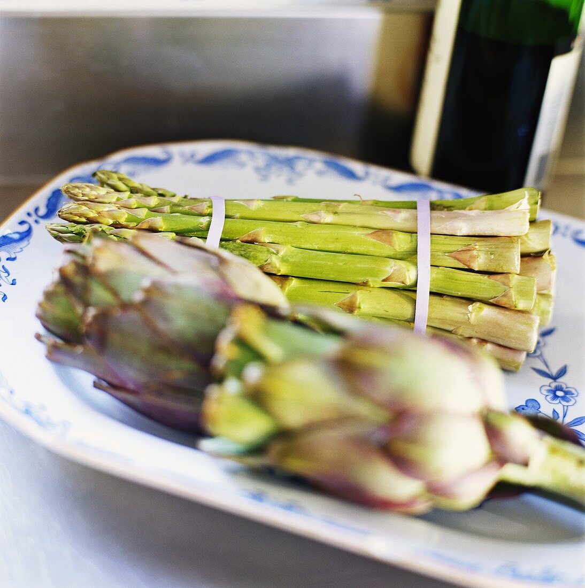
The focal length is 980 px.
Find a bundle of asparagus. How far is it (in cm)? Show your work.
Location: (361, 251)
Opposite edges: (65, 205), (552, 286)
Apparent size = sqrt((552 - 65)**2 + (286 - 205)**2) = 494 px
Physical size ~ 21.2 cm
Depth = focal length * physical size / apparent size = 980 * 21.2 / 494 = 42.1 cm
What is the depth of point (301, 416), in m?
0.329
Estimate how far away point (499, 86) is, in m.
0.503
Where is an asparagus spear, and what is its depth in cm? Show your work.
Location: (361, 270)
Opposite edges: (47, 227), (533, 294)
Apparent size = sqrt((533 - 47)**2 + (294 - 227)**2) = 491 px
Physical size ~ 20.9 cm
Depth = focal length * physical size / apparent size = 980 * 20.9 / 491 = 41.7 cm
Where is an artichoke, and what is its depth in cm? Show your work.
Location: (147, 319)
Opposite edges: (41, 323), (285, 307)
Apparent size = sqrt((285 - 41)**2 + (323 - 307)**2) = 245 px
Physical size ~ 9.0 cm
Depth = focal length * physical size / apparent size = 980 * 9.0 / 245 = 36.0 cm
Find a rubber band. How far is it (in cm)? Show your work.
Location: (423, 264)
Opposite edges: (421, 331), (424, 199)
Apparent size = sqrt((424 - 421)**2 + (331 - 199)**2) = 132 px
Physical size ~ 5.7 cm
Depth = focal length * physical size / apparent size = 980 * 5.7 / 132 = 42.3 cm
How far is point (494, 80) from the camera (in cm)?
50.3
